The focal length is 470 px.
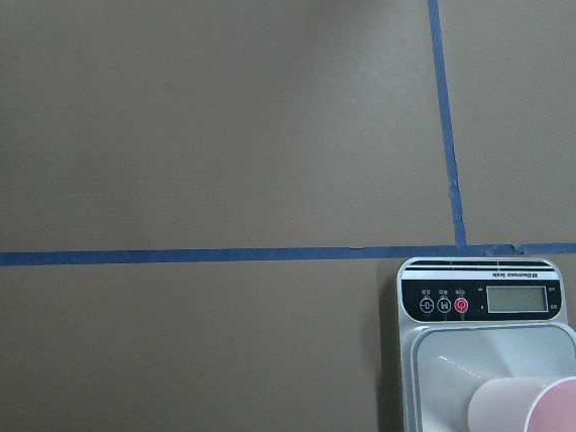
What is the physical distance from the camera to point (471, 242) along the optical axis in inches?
16.00

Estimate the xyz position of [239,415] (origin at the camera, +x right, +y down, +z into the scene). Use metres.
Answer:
(-0.036, 0.149, 0.351)

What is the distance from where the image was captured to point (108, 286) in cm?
35.7

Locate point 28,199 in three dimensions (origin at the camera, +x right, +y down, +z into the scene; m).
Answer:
(-0.196, -0.013, 0.361)

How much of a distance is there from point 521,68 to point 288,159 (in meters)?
0.252

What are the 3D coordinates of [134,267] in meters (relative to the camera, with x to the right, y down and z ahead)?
(-0.117, 0.040, 0.362)

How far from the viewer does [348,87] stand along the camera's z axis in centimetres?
41.9

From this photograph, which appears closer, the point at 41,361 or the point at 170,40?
the point at 41,361

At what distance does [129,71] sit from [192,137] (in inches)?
3.00

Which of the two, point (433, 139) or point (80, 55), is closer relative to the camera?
point (80, 55)

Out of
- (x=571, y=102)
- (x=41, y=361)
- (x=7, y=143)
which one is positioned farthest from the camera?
(x=571, y=102)

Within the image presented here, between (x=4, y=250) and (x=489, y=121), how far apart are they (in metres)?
0.421

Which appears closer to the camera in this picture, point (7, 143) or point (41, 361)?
point (41, 361)

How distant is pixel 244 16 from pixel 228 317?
261mm

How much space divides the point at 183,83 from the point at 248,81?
0.180 feet

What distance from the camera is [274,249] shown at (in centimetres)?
38.0

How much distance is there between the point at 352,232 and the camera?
1.287ft

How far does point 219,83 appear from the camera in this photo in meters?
0.402

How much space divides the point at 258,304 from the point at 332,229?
8.6 centimetres

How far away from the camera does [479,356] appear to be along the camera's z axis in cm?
35.4

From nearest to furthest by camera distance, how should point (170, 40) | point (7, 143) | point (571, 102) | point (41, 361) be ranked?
point (41, 361) → point (7, 143) → point (170, 40) → point (571, 102)

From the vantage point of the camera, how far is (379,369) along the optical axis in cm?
37.2

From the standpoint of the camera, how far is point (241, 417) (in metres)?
0.351
